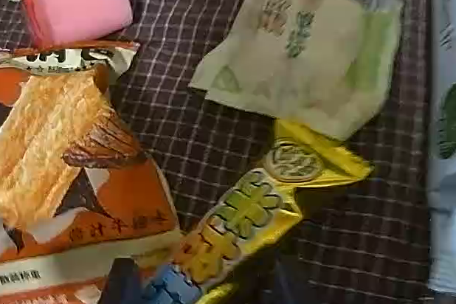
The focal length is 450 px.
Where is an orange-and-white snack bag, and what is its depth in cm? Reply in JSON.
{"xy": [41, 174], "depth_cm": 12.7}
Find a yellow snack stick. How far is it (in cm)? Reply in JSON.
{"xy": [248, 220], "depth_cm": 12.3}
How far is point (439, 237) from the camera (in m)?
0.11
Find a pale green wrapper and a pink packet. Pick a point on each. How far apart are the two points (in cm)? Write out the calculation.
Pale green wrapper: at (308, 42), depth ≈ 15.1 cm
Pink packet: at (77, 9), depth ≈ 16.6 cm
Gap across the image ≈ 8.7 cm
Depth gap = 16.6 − 15.1 = 1.5 cm
Total distance = √(gap across the image² + depth gap²) = √(8.7² + 1.5²) = 8.8 cm
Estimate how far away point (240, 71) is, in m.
0.16
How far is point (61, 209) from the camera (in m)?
0.13
